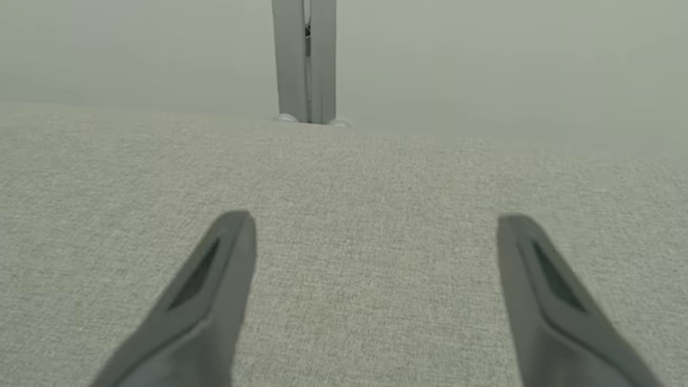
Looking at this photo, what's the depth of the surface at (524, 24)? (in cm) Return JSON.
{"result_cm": 69.2}
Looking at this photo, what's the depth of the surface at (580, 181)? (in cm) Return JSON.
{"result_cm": 39.9}
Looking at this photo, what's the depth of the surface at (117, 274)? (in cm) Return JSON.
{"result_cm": 30.2}
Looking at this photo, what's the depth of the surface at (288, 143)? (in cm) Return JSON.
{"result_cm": 44.1}
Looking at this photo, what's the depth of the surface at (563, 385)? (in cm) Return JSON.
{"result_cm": 7.9}
